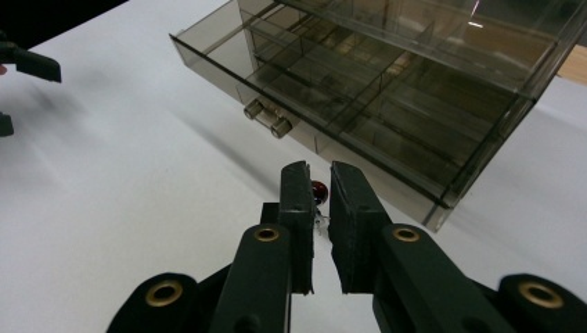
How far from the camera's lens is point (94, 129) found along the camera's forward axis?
1.060ft

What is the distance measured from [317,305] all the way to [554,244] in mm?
170

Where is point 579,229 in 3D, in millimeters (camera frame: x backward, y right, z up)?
(-213, 203, -45)

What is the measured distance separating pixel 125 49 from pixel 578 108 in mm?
521

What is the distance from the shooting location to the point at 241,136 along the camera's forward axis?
0.30 meters

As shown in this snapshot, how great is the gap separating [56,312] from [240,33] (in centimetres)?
26.4

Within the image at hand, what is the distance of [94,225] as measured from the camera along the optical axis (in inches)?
10.02

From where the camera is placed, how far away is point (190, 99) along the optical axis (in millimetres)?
336

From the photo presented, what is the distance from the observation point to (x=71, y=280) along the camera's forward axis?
0.23 m

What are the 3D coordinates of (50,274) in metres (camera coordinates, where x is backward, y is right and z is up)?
(-0.233, -0.189, -0.084)

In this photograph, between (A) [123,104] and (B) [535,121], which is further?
(A) [123,104]

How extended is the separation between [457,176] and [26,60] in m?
0.40

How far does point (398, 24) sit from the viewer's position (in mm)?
300

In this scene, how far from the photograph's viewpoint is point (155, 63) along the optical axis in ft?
1.26

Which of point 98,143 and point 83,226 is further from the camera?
point 98,143

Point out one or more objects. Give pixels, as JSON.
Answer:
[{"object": "smoky drawer box", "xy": [388, 97]}]

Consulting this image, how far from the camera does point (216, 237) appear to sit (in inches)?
9.31

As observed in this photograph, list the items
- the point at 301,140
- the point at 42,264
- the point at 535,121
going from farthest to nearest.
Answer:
the point at 535,121, the point at 42,264, the point at 301,140
